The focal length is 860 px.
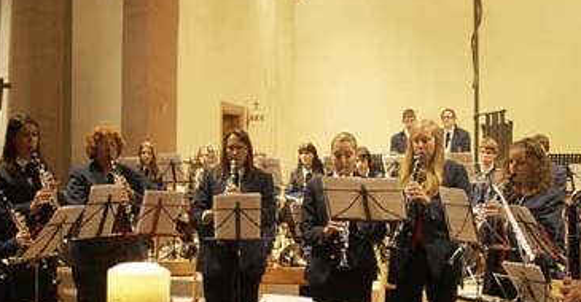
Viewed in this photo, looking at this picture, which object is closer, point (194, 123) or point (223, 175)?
point (223, 175)

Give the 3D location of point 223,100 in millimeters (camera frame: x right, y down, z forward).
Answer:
(-983, -736, 12750)

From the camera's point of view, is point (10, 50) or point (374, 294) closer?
point (374, 294)

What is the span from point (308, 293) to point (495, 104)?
1026cm

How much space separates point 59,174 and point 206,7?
10.9 ft

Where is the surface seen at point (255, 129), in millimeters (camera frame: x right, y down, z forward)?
(-571, -349, 14114)

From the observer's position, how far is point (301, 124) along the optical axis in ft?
53.3

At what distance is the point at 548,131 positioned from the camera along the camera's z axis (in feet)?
49.7

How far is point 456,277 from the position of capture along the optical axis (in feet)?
17.1

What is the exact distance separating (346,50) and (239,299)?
10.8 meters

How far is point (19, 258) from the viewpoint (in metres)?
4.80

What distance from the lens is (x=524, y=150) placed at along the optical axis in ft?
16.1

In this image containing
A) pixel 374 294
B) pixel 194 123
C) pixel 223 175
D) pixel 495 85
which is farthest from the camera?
pixel 495 85

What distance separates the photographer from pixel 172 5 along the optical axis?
1063 centimetres

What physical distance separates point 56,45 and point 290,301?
744 centimetres

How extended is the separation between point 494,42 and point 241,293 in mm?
10964

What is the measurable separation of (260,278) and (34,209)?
60.7 inches

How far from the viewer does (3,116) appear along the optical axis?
34.2 feet

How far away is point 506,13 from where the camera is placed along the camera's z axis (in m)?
15.5

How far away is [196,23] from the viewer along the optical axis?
11.6 meters

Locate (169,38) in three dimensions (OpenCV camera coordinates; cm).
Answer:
(-146, -135, 1051)

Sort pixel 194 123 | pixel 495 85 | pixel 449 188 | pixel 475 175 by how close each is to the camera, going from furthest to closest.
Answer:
pixel 495 85 → pixel 194 123 → pixel 475 175 → pixel 449 188

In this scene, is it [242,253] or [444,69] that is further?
[444,69]
